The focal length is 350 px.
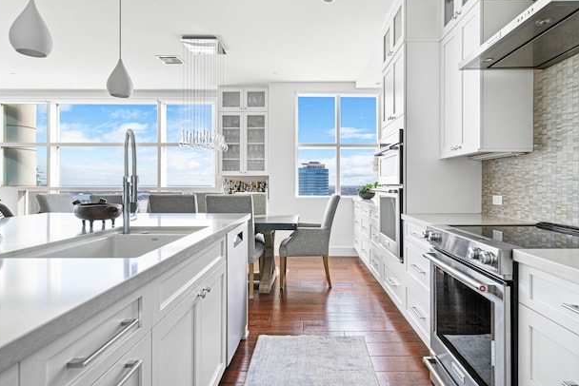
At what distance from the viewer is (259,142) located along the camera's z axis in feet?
19.1

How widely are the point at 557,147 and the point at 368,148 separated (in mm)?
3761

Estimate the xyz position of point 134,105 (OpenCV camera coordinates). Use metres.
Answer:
(-2.76, -1.57, 6.33)

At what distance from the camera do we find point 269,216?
420cm

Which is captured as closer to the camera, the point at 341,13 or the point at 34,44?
the point at 34,44

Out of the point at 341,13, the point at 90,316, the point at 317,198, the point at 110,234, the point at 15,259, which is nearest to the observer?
the point at 90,316

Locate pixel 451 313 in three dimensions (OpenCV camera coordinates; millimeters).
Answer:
(803, 596, 1752)

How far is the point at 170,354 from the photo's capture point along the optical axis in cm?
111

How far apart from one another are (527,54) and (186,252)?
2.02 m

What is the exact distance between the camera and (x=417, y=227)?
7.82 ft

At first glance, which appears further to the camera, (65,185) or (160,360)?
(65,185)

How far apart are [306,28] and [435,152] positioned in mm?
1969

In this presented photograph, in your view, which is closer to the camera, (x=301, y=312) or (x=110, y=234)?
(x=110, y=234)

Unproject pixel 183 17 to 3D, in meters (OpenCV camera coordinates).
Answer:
(-1.06, -1.75, 3.53)

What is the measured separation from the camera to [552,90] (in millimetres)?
2085

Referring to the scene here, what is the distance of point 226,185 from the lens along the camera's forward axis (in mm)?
5710

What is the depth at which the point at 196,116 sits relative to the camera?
6013 mm

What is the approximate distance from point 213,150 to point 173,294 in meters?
4.60

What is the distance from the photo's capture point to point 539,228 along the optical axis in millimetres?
1900

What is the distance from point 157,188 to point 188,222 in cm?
446

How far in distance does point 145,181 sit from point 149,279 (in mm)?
5761

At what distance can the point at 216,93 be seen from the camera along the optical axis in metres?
5.82

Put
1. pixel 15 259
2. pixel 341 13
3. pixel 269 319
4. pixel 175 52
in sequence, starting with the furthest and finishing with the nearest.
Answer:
pixel 175 52
pixel 341 13
pixel 269 319
pixel 15 259
